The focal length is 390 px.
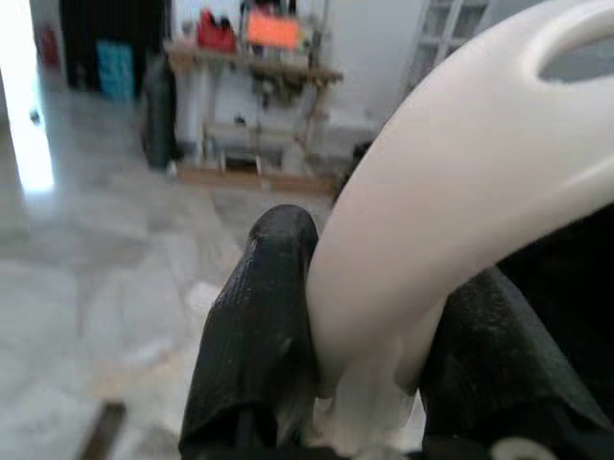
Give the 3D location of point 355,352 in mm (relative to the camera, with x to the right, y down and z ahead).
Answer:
(8, 21, 62)

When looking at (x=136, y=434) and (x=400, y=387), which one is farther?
(x=136, y=434)

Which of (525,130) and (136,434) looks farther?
(136,434)

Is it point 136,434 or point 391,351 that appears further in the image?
point 136,434

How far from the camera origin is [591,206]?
6.2 cm

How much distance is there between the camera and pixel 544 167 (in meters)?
0.061

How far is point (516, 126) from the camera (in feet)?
0.212

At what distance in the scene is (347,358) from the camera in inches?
2.49

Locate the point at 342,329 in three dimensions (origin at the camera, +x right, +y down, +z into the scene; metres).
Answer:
(0.006, 0.017, 0.062)

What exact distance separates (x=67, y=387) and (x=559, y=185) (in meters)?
1.159

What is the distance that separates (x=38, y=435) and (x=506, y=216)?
1.105 meters

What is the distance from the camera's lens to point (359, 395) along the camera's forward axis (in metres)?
0.068

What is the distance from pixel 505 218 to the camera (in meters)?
0.065

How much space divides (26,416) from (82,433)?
0.448 ft

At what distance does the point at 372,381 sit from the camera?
66 millimetres

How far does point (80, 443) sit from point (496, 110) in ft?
3.520

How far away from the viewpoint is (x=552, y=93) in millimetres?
64

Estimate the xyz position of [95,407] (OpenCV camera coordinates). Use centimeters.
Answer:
(-50.2, 43.6, 91.9)

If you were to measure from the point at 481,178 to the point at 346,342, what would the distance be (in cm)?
3.6

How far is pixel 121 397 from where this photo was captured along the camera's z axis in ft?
3.115
